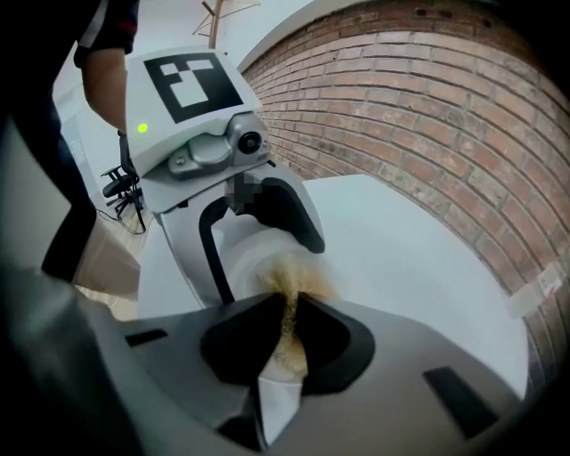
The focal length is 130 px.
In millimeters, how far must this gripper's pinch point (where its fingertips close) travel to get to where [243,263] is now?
52

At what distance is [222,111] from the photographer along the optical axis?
76 millimetres

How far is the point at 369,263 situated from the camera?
162 millimetres

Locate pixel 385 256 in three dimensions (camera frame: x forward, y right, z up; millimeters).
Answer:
(172, 143, -43)

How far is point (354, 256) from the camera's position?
0.170 m

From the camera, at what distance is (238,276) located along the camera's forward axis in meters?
0.127

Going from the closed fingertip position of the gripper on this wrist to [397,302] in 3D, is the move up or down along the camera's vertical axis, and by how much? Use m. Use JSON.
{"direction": "down", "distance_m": 0.035}

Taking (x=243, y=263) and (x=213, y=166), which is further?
(x=243, y=263)

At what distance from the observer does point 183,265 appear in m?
0.082

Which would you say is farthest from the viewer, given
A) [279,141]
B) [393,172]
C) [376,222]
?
[279,141]

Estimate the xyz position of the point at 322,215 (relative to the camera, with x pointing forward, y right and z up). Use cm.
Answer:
(23.3, 6.1, 2.1)

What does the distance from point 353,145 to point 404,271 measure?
1.554 feet

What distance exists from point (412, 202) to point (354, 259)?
0.345 metres

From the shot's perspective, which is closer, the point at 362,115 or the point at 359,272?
the point at 359,272

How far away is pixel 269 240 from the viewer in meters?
0.156

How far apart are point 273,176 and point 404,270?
21.5 centimetres

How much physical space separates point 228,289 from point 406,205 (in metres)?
0.441

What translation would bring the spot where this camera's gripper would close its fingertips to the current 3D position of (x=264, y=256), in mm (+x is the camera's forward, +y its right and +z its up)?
(38, -20, 21)

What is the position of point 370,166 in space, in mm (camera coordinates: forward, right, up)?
(408, 287, 213)

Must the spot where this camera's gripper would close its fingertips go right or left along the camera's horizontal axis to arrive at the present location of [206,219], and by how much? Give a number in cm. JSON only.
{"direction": "left", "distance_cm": 6.0}

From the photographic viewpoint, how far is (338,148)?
48.9cm

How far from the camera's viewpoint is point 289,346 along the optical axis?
0.073 metres

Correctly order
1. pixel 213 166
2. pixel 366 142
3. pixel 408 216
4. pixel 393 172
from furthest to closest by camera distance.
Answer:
pixel 366 142
pixel 393 172
pixel 408 216
pixel 213 166

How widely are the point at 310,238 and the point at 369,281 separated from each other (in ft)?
0.297

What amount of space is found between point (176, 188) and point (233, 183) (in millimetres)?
47

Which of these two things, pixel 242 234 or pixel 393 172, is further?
pixel 393 172

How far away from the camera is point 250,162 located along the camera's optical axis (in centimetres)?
11.4
